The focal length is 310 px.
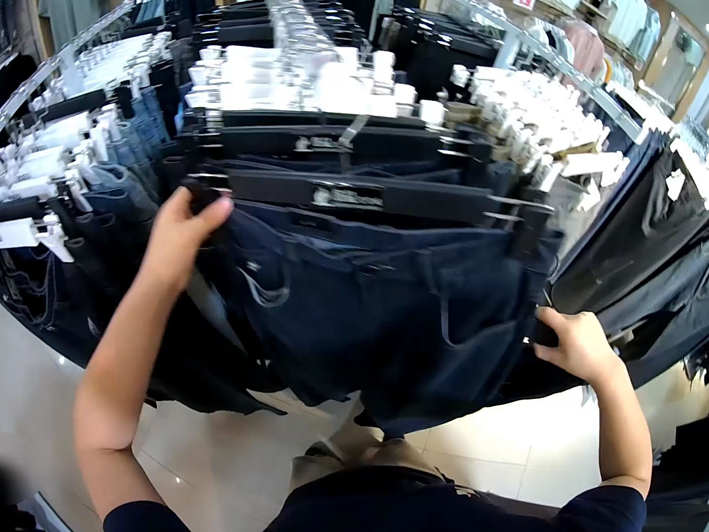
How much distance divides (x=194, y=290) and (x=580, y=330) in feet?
1.99

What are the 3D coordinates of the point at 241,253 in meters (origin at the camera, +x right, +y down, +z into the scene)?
(-0.133, -0.013, 0.350)

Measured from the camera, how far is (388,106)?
354mm

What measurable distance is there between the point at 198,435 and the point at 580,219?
1.46m

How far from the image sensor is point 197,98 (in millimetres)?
340

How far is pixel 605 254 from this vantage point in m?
1.11

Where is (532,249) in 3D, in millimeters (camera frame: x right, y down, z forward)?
(152, -11, 232)

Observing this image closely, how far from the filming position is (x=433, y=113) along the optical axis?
0.31 metres

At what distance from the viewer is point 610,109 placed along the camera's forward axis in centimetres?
29.6

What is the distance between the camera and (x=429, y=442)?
4.046 feet

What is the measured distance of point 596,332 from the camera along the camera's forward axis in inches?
10.88

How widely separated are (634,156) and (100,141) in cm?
161.8

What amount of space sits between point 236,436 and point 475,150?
1296mm

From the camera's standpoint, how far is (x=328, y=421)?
1.22 metres

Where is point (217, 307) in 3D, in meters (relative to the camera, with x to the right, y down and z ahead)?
(-0.290, 0.094, 0.607)

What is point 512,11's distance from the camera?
1.54 metres
